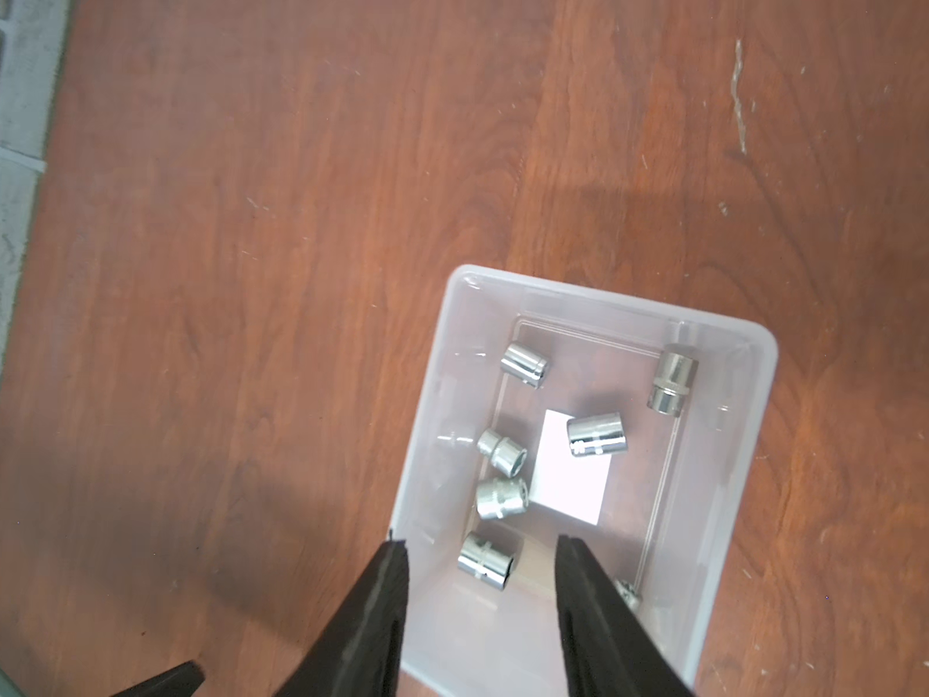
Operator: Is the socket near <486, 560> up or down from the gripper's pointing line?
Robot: The gripper should go down.
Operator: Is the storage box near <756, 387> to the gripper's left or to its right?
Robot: Should be right.
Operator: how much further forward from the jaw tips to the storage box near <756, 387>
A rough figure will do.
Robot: Roughly 4 cm ahead of the tips.
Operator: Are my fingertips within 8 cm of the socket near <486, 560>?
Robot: no
